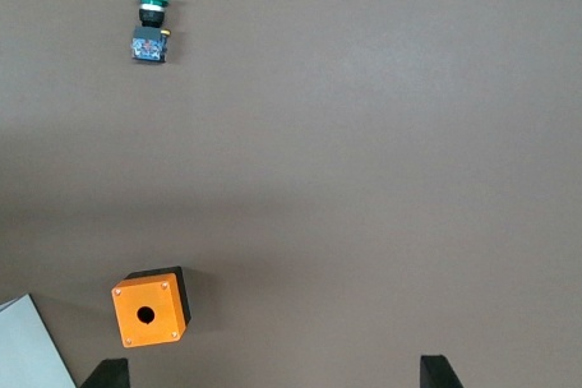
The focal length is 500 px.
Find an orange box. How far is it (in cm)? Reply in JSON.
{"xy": [149, 299], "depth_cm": 60.2}
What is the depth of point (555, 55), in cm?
62.2
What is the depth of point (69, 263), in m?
0.66
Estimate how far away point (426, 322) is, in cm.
67.4
